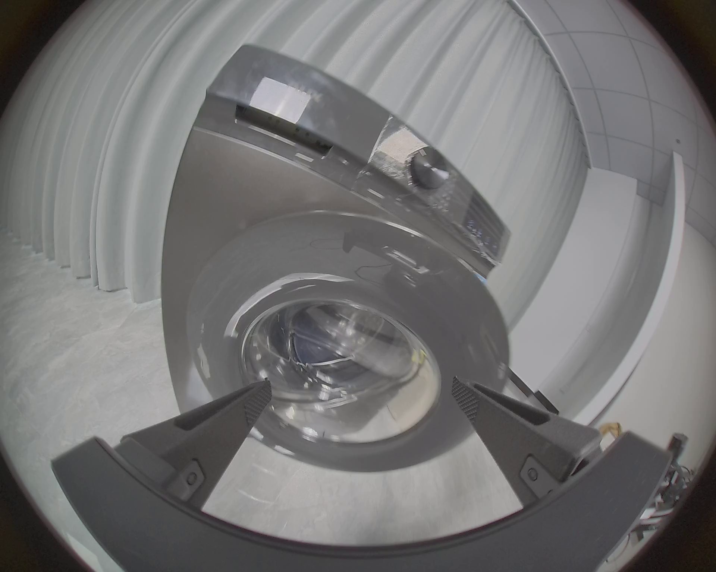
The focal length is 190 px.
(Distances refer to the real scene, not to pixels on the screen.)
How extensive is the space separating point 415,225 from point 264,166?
0.219 meters

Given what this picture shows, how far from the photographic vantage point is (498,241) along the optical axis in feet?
1.163

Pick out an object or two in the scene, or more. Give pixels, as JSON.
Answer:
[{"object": "door", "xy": [349, 335]}]

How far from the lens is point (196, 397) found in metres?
0.322

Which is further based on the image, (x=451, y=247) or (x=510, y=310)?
(x=510, y=310)

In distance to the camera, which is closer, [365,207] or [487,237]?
[365,207]

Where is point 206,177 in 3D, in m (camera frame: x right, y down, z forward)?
(-0.177, -0.128, 0.173)

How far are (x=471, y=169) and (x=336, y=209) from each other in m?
0.994

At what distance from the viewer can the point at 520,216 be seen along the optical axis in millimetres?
1077

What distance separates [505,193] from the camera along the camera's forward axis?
3.118 feet

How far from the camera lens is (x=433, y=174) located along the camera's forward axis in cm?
23.5

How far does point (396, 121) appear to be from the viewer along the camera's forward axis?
203 mm

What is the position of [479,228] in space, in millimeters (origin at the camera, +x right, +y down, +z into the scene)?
(229, -108, 318)

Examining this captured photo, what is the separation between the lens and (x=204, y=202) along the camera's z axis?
185 millimetres

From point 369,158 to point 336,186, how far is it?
53mm

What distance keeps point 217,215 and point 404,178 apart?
244mm

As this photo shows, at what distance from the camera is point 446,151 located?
0.762 meters

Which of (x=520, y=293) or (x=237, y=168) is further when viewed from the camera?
(x=520, y=293)
